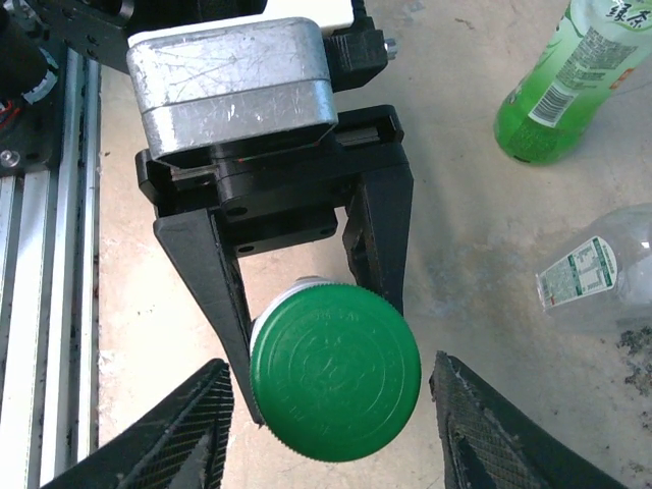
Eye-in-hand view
Q1. Suppose a toss meant for the green translucent bottle seen at column 601, row 41 hit the green cap seen at column 336, row 366 instead. Did it go wide to the left or right of the target, as seen by the camera?
1: right 2: left
A1. 2

Q2. Asked which side of the white bottle seen at column 594, row 285 the green cap seen at column 336, row 366 is on, which answer would be the truth, left or right?
1: right 2: left
A2. 2

Q3. To drag a selection box from the center of the white bottle seen at column 594, row 285 to the center of the green translucent bottle seen at column 601, row 41 in top-origin pixel coordinates, would the y displacement be positive or negative?
1: positive 2: negative
A3. 2

Q4. If the camera fired its flash, would the green translucent bottle seen at column 601, row 41 catch more of that light than the green cap seen at column 336, row 366?
1: yes 2: no
A4. 2

